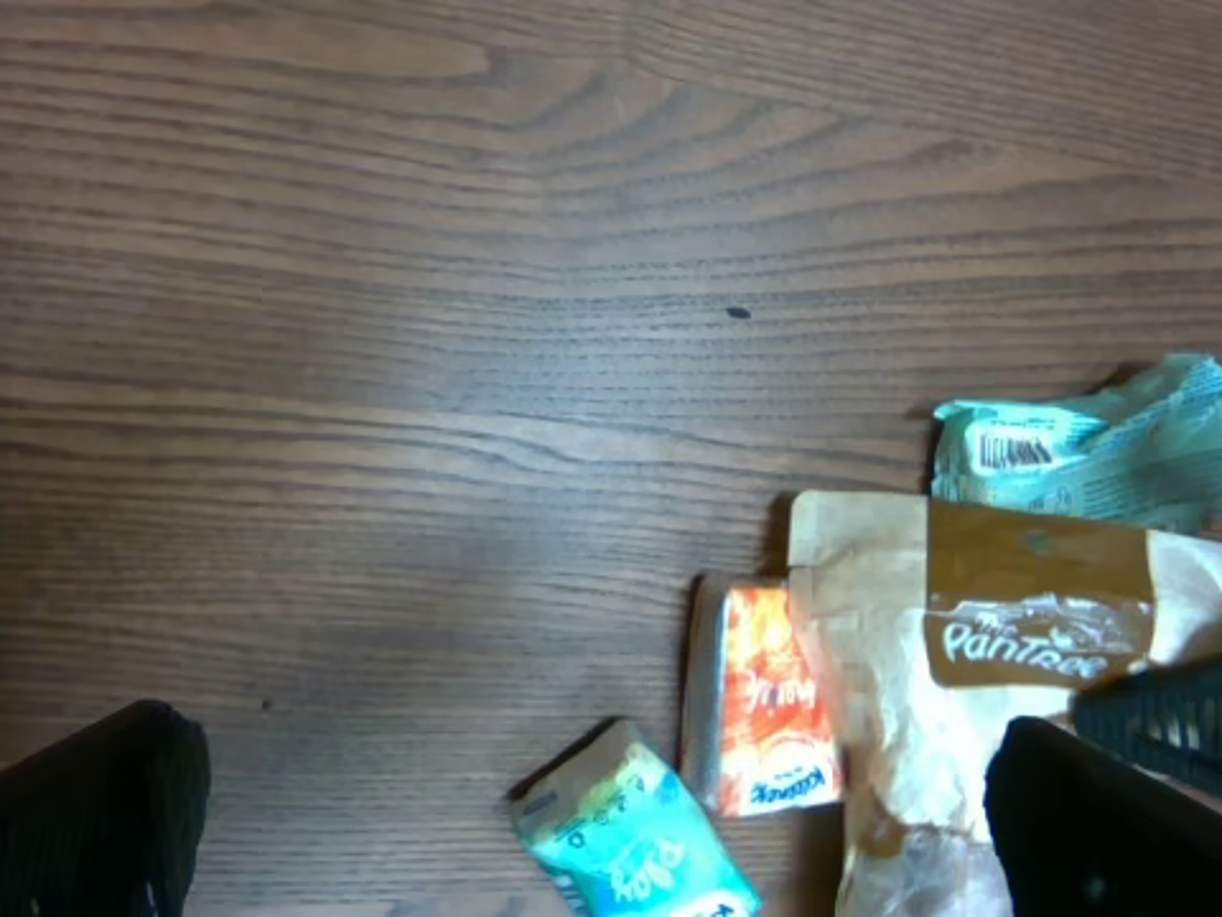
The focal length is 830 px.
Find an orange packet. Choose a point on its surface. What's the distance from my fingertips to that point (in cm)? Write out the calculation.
Where the fingertips would meet: at (583, 754), depth ≈ 9.5 cm
Orange packet: at (759, 742), depth ≈ 27.3 cm
Forward = object depth - fingertip depth = 27.3 - 9.5 = 17.8 cm
Right of the fingertips ≈ 5.6 cm
Down from the fingertips ≈ 5.9 cm
Total distance = √(forward² + right² + down²) = √(17.8² + 5.6² + 5.9²) = 19.6 cm
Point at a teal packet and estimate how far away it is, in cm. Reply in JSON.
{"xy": [614, 826], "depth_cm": 25.2}
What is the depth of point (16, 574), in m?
0.242
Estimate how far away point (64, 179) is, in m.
0.244
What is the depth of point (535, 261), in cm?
27.7
